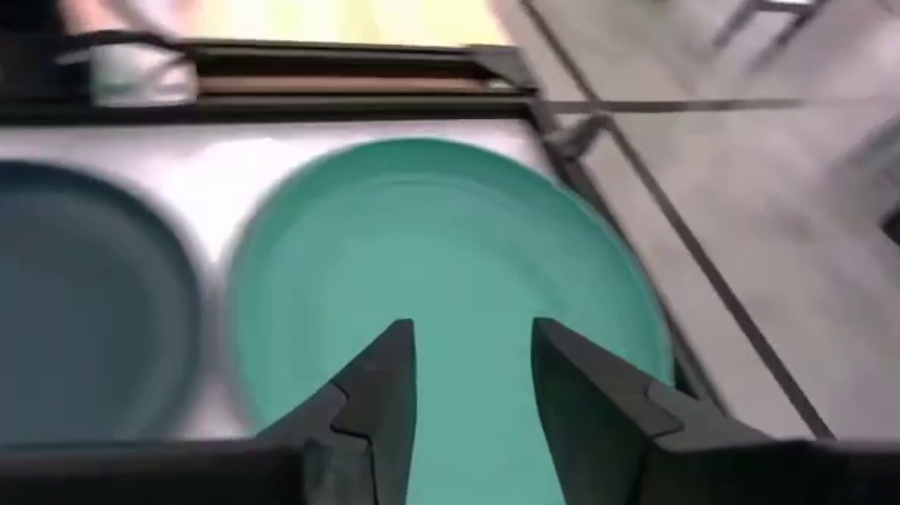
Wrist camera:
How far to go forward till I'm level with the large teal plate seen at [453, 253]? Give it in millimetres. Use a full sentence.

The forward offset of the large teal plate seen at [453, 253] from the gripper's fingertips along the tool axis is 201 millimeters.

Looking down the gripper's axis, how far ahead of the tips is the black plate? Give it in millimetres. Use a full sentence.

Ignoring sideways offset, the black plate is ahead of the fingertips along the gripper's axis by 117 millimeters.

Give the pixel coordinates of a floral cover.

I'd need a view that shows the floral cover, and this one doesn't.

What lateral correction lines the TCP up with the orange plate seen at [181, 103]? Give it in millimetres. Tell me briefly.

The camera can't see the orange plate from here.

